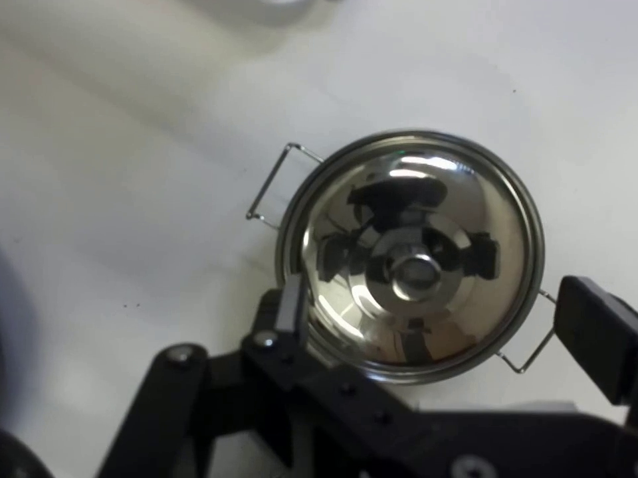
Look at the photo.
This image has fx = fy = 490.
Query: Out of the silver lid near (412,266) and pixel (584,354), which is closer in? Format: JSON
Result: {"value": "pixel (584,354)"}
Query: Compare the depth of pixel (424,230) and pixel (39,384); which is closer to the camera? Format: JSON
Result: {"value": "pixel (424,230)"}
Query: Estimate the distance from the camera to pixel (601,187). (in cm) Format: JSON
Result: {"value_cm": 21.1}
Query: What distance separates pixel (39,384) from the silver lid near (412,266)? (in cm) Format: JSON
Result: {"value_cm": 19.0}
Query: Say the depth of pixel (135,246). (in cm) Format: JSON
Result: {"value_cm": 22.4}
